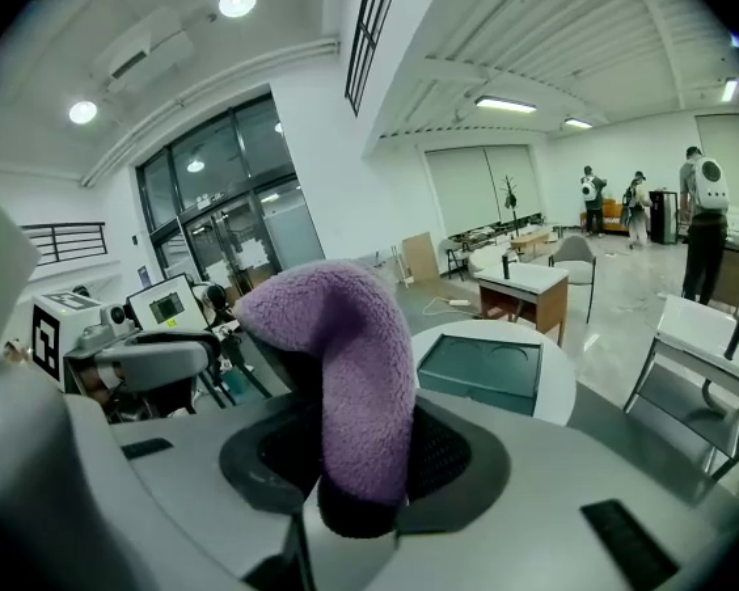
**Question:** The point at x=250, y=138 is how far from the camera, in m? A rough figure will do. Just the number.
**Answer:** 2.85

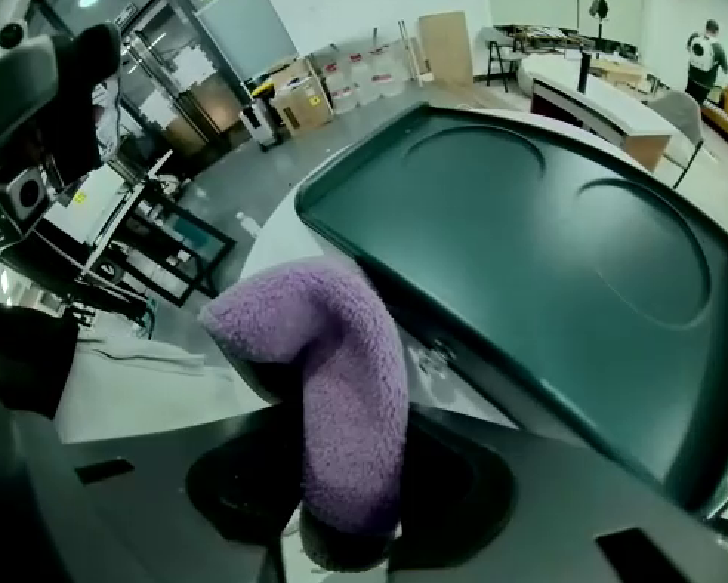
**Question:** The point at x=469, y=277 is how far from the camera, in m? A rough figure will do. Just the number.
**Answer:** 0.09

